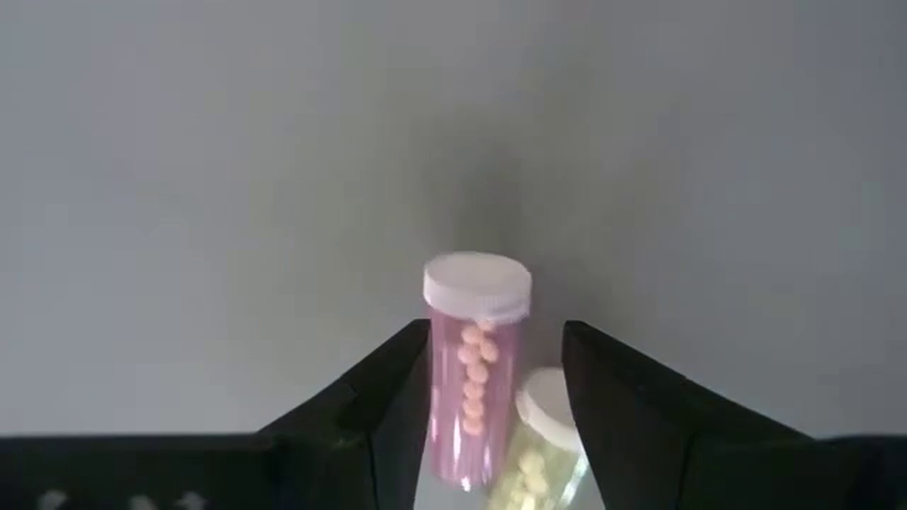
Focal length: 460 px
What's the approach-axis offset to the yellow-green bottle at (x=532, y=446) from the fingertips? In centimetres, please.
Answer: 0.5 centimetres.
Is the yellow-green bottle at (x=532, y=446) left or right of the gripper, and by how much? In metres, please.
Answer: Right by 0.011 metres.
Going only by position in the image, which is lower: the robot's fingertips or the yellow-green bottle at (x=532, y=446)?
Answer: The yellow-green bottle at (x=532, y=446).
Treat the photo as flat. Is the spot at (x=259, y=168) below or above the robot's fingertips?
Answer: Above.
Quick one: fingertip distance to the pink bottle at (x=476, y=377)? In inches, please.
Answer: 0.6 inches.
